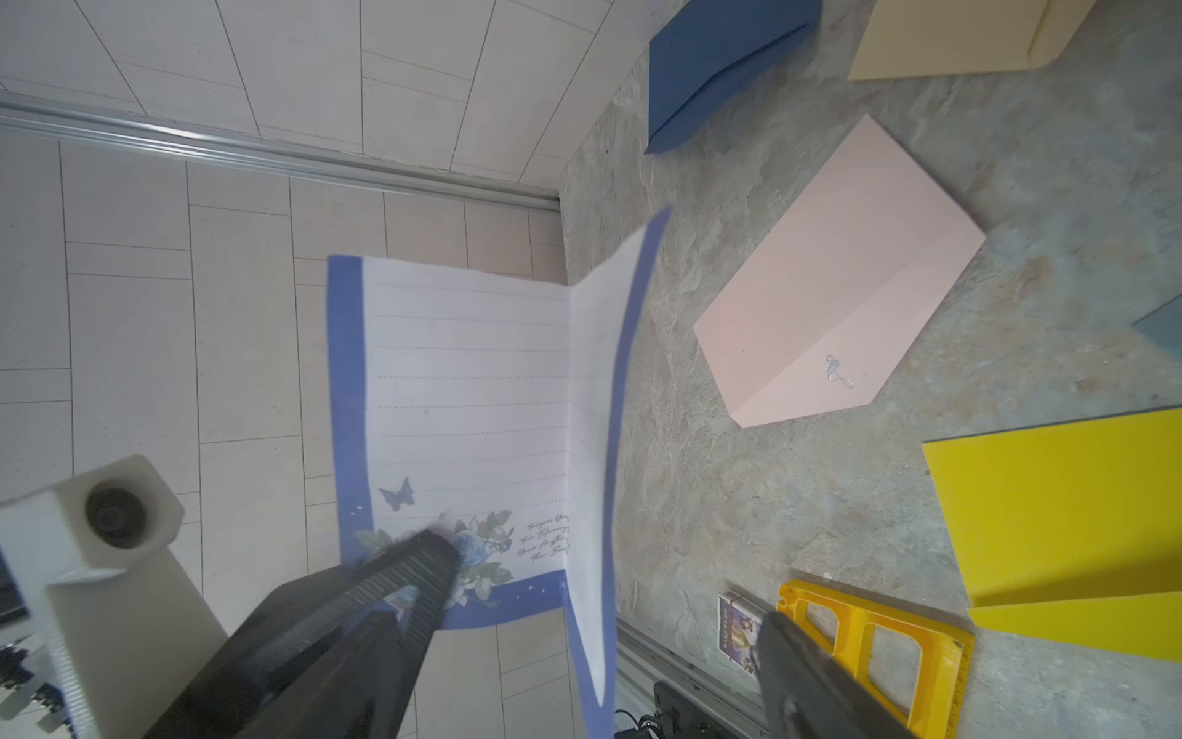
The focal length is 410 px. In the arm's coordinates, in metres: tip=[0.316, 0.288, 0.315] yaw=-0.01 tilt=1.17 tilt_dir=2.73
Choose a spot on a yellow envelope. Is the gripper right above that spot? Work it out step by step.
Yellow envelope: at (1061, 501)
Spot straight below the gripper: (1089, 475)
Gap right in the picture ≈ -0.009 m
Gap up in the picture ≈ -0.016 m
Picture right, in the arm's axes = (cos(yaw), sin(yaw)) = (cos(-0.01), sin(-0.01)) = (1.000, -0.010)
Picture up, in the arm's axes = (-sin(yaw), cos(yaw)) = (0.010, 1.000)
Move = gap right × picture right + gap up × picture up = -0.009 × (1.000, -0.010) + (-0.016) × (0.010, 1.000) = (-0.009, -0.016) m
New position = tip + move = (0.316, 0.288) + (-0.009, -0.016) = (0.307, 0.272) m
Length of the move = √((-0.009)² + (-0.016)²) = 0.018 m
Lined up (within 0.02 m)? 0.018 < 0.02, so yes
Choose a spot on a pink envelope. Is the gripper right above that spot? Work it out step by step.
Pink envelope: at (806, 332)
Spot straight below the gripper: (1089, 475)
Gap right in the picture ≈ -0.162 m
Gap up in the picture ≈ 0.075 m
Picture right, in the arm's axes = (cos(yaw), sin(yaw)) = (cos(-0.01), sin(-0.01)) = (1.000, -0.010)
Picture up, in the arm's axes = (-sin(yaw), cos(yaw)) = (0.010, 1.000)
Move = gap right × picture right + gap up × picture up = -0.162 × (1.000, -0.010) + 0.075 × (0.010, 1.000) = (-0.161, 0.077) m
New position = tip + move = (0.316, 0.288) + (-0.161, 0.077) = (0.155, 0.365) m
Length of the move = √((-0.161)² + 0.077²) = 0.178 m
Lined up (within 0.02 m)? 0.178 ≥ 0.02, so no
